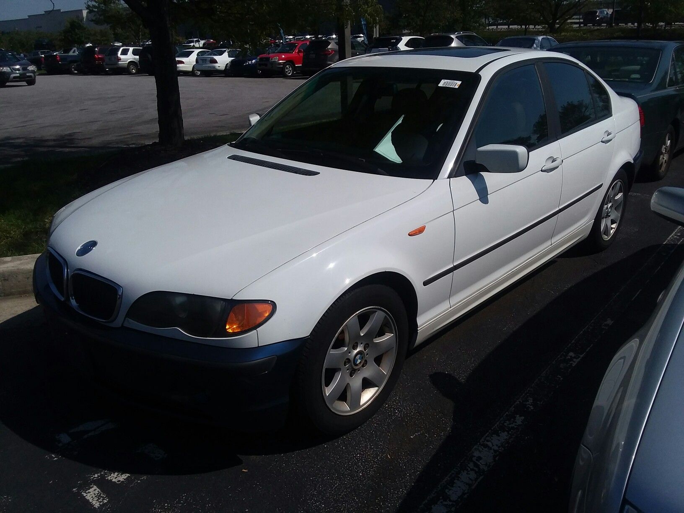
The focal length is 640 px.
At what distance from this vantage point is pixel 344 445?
309 cm

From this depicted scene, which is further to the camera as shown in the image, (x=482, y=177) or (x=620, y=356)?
(x=482, y=177)

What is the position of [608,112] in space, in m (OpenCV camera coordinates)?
(2.13, -1.15, 5.10)

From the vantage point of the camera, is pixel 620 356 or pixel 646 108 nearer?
pixel 620 356

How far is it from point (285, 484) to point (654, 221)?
16.8ft

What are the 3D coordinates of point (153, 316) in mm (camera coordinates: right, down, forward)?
(-784, 250, 2656)

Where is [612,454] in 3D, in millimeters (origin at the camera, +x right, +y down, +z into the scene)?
(738, 539, 1740)

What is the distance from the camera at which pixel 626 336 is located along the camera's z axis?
161 inches

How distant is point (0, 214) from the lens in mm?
6191

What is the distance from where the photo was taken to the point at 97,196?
3.63 meters

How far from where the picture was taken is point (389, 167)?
11.6 ft

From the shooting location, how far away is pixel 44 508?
2709 millimetres

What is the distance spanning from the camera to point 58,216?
3.65 m

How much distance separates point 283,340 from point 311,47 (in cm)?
2602

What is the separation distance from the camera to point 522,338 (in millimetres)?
4109

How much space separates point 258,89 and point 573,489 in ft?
70.8

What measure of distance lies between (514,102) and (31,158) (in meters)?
7.59

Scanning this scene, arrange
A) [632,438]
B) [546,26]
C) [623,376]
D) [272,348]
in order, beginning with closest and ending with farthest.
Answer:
[632,438] < [623,376] < [272,348] < [546,26]

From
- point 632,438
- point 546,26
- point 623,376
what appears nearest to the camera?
point 632,438

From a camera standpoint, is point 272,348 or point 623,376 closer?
point 623,376

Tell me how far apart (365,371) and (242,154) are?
1.69 metres

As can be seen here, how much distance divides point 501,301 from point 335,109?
6.00ft

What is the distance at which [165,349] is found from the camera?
261cm
